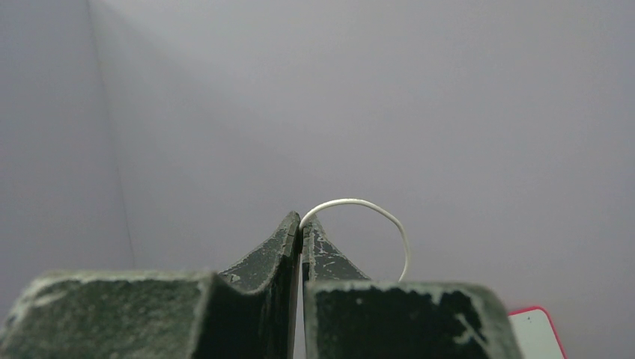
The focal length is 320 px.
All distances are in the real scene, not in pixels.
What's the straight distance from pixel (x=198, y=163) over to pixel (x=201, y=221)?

112 millimeters

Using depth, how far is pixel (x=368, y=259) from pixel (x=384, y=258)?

32 millimeters

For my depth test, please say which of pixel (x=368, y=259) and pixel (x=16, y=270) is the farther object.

pixel (x=368, y=259)

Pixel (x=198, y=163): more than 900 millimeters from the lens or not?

nope

